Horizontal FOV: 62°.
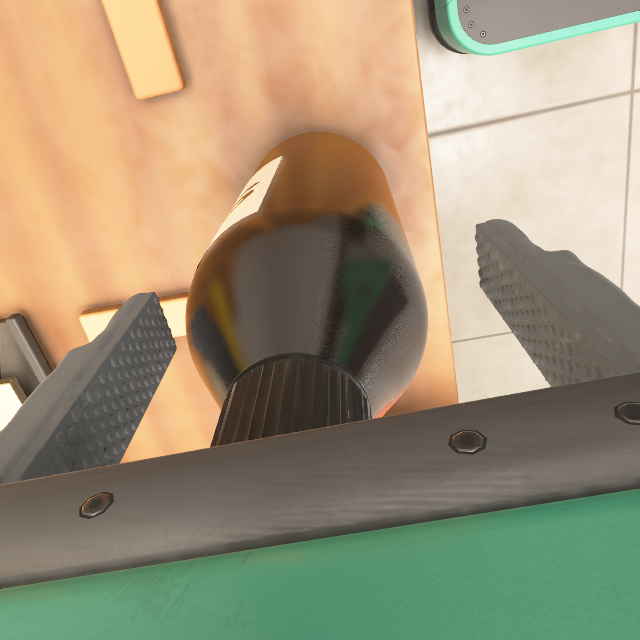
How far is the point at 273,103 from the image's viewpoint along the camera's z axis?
31.7 cm

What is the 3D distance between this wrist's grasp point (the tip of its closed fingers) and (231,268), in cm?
3.3

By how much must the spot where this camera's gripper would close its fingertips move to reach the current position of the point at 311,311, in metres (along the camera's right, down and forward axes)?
(-0.002, 0.008, -0.035)

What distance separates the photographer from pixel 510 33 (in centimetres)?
77.3

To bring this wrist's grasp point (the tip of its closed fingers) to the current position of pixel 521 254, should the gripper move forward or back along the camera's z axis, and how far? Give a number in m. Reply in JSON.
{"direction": "back", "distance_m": 0.043}

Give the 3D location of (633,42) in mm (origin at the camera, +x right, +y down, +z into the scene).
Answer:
(589, -521, 996)

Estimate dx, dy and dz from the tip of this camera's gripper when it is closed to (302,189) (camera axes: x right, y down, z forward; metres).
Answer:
(-0.006, -0.038, 0.013)

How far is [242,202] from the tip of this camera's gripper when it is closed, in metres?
0.057

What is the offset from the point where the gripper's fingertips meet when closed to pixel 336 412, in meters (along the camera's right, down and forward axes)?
(0.005, 0.032, -0.062)

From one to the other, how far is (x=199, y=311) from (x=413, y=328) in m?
0.071

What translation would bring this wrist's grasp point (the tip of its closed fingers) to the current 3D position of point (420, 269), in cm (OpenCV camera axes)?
(7.0, -2.4, 18.0)

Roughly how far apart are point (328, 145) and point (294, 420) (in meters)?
0.199

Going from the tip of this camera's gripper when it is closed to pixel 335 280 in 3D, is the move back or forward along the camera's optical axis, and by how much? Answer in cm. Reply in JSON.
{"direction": "back", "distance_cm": 2.8}

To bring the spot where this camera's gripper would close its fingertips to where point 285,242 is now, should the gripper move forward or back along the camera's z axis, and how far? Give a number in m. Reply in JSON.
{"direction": "back", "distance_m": 0.021}

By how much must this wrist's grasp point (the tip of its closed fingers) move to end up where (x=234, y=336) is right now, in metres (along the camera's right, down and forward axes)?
(-0.024, 0.015, -0.032)

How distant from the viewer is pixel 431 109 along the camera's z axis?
3.480 ft

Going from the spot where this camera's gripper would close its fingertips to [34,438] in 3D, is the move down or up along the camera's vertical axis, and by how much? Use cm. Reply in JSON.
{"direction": "down", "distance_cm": 3.6}

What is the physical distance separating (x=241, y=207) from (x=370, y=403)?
0.321 feet

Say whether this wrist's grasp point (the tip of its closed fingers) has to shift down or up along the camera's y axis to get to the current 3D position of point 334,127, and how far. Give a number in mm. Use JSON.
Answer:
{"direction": "up", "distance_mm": 107}

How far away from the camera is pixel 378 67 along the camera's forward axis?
0.306m
